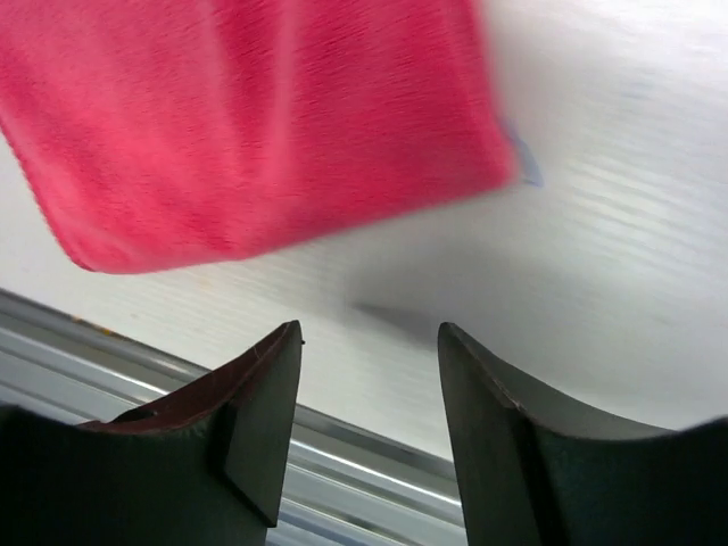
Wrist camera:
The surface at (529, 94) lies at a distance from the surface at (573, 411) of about 3.3 inches.
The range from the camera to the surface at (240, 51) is 5.0 inches.
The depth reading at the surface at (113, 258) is 7.1 inches.
